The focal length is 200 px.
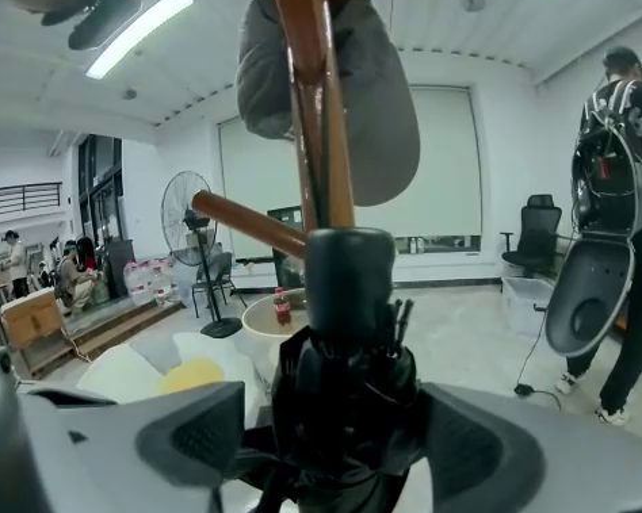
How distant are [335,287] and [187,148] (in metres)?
3.839

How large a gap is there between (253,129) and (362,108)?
0.087 m

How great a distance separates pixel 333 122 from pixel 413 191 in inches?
105.29

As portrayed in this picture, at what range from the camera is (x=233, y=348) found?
1.085 m

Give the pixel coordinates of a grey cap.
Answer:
[362,88]

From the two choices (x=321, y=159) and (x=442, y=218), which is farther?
(x=442, y=218)

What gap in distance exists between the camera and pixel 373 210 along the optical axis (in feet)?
8.369

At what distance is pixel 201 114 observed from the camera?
8.547ft

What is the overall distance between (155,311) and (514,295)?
384.8cm

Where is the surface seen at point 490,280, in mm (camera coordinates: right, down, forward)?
(2192, 258, 2149)

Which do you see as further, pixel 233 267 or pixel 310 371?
pixel 233 267

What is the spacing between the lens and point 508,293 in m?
1.347

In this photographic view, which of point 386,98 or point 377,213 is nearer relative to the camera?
point 386,98

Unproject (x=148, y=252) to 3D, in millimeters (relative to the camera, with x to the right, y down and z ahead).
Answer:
(-3332, -167, 3301)

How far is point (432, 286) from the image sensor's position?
2355 mm

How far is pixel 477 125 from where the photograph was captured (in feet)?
6.622

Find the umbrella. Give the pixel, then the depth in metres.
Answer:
(343, 345), 0.066 metres

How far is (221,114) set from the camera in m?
2.560

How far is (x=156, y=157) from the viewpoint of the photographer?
2.920 m

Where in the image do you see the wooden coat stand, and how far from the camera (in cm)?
[309,144], 10.9 cm
